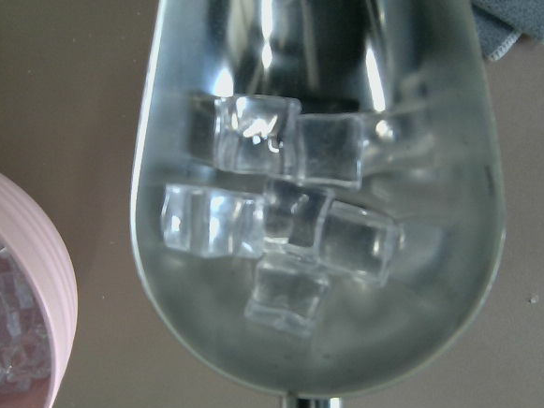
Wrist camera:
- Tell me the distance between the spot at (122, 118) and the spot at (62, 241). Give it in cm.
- 8.5 centimetres
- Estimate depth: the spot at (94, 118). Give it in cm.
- 27.4 centimetres
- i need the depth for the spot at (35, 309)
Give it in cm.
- 26.6 centimetres
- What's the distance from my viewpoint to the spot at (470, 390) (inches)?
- 13.0 inches
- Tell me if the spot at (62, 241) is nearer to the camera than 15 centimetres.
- No
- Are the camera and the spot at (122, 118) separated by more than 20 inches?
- No
